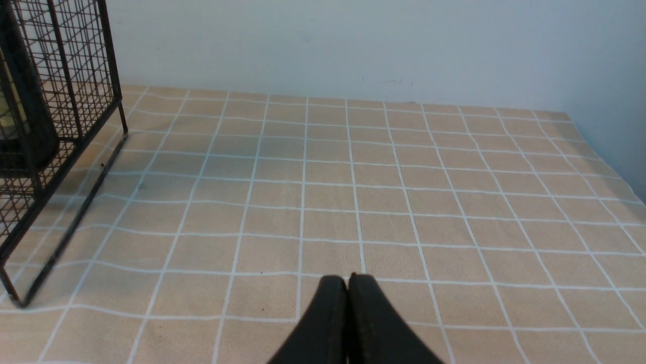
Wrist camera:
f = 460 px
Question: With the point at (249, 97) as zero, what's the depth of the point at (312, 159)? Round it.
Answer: -0.11 m.

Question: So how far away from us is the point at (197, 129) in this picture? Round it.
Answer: 0.49 m.

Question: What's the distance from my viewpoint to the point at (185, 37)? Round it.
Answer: 0.55 m.

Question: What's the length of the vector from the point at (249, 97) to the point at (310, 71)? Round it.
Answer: 0.08 m.

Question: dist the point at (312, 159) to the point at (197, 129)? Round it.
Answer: 0.13 m.

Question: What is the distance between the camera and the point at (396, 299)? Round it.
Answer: 0.32 m.

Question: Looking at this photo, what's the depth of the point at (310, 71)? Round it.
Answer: 0.58 m.

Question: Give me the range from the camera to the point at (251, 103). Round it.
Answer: 0.55 m.

